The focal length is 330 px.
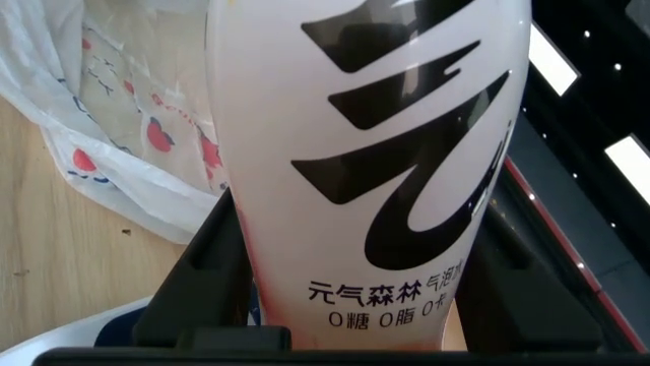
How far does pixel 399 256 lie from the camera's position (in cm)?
6.8

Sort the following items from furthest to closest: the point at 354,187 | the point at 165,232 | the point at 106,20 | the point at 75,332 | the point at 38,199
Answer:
1. the point at 106,20
2. the point at 165,232
3. the point at 38,199
4. the point at 75,332
5. the point at 354,187

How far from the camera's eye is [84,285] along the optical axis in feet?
0.498

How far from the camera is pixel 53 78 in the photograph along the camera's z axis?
0.173 metres

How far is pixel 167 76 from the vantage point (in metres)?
0.342

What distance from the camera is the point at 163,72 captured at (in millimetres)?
340

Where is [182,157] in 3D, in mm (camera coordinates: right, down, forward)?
(-121, -22, 283)

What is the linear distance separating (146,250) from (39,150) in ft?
0.246

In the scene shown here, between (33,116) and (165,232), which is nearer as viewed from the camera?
(33,116)

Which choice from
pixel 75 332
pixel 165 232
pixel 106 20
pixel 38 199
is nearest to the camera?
pixel 75 332

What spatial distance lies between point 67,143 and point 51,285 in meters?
0.074

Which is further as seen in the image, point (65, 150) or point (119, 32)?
point (119, 32)

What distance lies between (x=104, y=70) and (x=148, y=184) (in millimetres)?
124

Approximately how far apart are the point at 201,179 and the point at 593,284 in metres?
2.182

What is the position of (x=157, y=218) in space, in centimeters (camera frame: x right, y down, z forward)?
(-10.1, 2.2, 20.1)

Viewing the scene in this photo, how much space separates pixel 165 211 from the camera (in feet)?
0.647

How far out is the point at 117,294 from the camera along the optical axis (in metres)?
0.164

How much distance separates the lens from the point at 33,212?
0.148 m

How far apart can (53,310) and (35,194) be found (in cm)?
5.6

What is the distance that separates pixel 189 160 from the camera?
29.1 cm

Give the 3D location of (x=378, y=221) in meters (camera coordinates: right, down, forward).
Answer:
(0.011, 0.008, 0.064)

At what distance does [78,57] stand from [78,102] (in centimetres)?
6.2

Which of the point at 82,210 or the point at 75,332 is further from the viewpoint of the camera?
the point at 82,210
